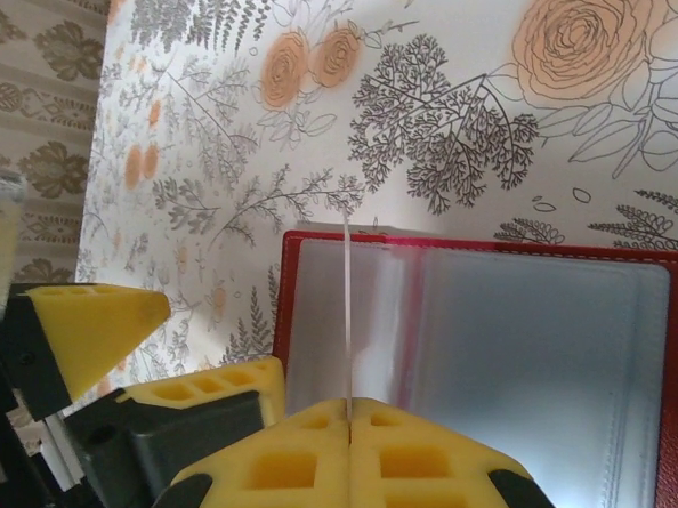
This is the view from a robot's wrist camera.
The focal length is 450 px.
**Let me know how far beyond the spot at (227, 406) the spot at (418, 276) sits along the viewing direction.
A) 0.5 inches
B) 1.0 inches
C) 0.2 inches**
B

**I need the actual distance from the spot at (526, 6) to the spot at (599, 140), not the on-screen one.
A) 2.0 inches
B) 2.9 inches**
A

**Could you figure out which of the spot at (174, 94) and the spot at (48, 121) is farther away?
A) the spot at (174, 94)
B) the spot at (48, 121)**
B

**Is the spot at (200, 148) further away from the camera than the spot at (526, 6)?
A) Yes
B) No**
A

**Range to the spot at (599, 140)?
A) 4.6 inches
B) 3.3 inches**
A

